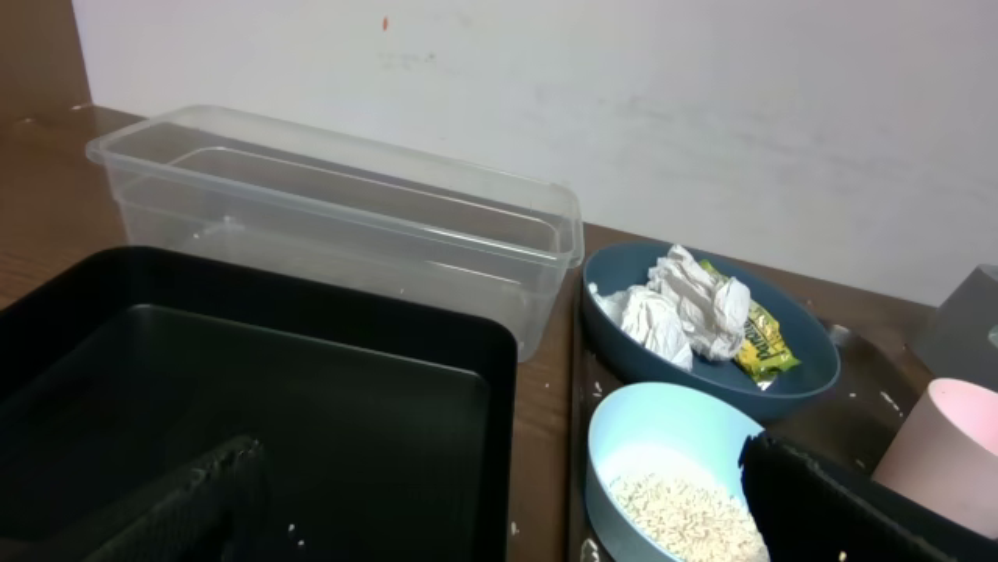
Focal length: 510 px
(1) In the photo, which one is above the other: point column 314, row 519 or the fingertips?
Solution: The fingertips.
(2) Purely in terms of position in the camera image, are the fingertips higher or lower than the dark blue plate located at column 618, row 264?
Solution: Lower.
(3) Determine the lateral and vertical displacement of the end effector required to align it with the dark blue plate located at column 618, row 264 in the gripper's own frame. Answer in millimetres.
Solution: Right 104 mm, then down 114 mm.
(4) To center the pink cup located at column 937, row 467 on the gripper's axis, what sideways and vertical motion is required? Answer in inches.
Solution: Right 9.6 in, then down 5.7 in.
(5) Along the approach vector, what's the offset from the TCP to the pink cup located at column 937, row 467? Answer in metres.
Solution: About 0.137 m.
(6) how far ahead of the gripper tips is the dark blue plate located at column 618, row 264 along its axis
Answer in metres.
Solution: About 0.345 m.
